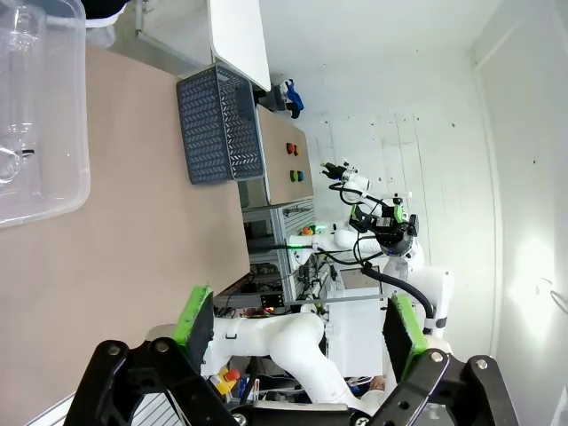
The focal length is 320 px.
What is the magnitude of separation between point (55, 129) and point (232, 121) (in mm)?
583

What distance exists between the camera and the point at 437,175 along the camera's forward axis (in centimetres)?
290.4

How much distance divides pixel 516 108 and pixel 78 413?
2995 millimetres

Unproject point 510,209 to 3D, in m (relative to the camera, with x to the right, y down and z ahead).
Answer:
(2.107, -0.073, 2.471)

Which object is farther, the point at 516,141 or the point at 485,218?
the point at 485,218

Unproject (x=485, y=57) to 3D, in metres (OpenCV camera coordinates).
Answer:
(1.888, -1.507, 2.334)

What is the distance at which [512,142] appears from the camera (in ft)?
7.450

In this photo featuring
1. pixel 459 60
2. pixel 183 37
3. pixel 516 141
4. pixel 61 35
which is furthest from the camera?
pixel 459 60

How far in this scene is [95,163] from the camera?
1.669ft

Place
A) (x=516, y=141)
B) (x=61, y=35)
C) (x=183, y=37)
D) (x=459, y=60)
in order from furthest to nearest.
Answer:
(x=459, y=60)
(x=516, y=141)
(x=183, y=37)
(x=61, y=35)

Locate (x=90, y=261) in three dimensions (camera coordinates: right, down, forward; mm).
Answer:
(-331, 75, 478)

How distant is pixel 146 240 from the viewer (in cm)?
62.6

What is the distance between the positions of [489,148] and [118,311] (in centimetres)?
329.4

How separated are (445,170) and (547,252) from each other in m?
1.296

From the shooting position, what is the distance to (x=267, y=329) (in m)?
0.861

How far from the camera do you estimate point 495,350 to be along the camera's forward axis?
111.57 inches

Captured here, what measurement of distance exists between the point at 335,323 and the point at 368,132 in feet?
6.433

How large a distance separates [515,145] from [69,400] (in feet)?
10.306

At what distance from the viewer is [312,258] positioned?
2.183 m

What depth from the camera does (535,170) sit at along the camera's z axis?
1.985 m

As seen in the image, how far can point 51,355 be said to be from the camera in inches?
14.26

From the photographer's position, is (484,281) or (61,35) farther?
(484,281)

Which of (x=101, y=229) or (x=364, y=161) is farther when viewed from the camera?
(x=364, y=161)
